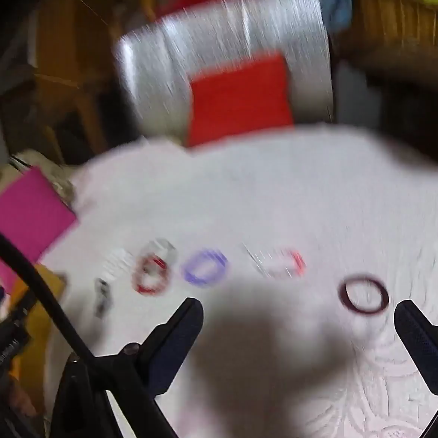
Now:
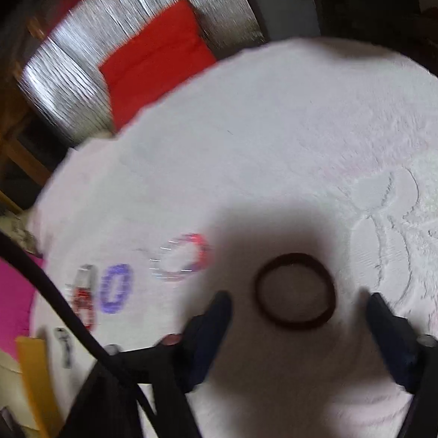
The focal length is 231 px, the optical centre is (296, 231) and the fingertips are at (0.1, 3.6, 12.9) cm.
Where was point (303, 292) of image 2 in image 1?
[370, 297]
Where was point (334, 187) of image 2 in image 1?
[391, 248]
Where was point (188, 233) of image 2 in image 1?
[288, 248]
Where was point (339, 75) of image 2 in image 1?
[396, 175]
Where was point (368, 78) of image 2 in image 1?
[416, 184]
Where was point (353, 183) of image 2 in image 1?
[401, 248]
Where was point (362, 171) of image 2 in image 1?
[407, 242]
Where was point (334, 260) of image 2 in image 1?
[388, 285]
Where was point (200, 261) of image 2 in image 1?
[299, 269]
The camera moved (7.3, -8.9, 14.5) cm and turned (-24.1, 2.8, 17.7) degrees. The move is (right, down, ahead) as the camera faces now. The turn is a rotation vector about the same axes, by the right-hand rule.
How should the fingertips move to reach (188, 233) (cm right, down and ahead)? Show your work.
In image 1: (288, 248)
Lens distortion: too large to triangulate
Depth ~ 18.0 cm
Right of the camera ~ -9.1 cm
Down from the camera ~ 0.1 cm
From the fingertips = (right, down, depth) - fingertips = (-9.1, 0.1, 18.0) - (0.1, 3.6, 12.9) = (-9.2, -3.5, 5.1) cm
If I closed now, would that point be between the fingertips? no
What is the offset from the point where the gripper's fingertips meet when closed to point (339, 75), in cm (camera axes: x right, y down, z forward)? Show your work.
In image 1: (396, 175)
Lens distortion: too large to triangulate
Depth ~ 23.6 cm
Right of the camera ~ 5.3 cm
Down from the camera ~ -19.5 cm
From the fingertips = (right, down, depth) - fingertips = (5.3, -19.5, 23.6) - (0.1, 3.6, 12.9) = (5.2, -23.1, 10.7) cm
If I closed now, would that point be between the fingertips? no
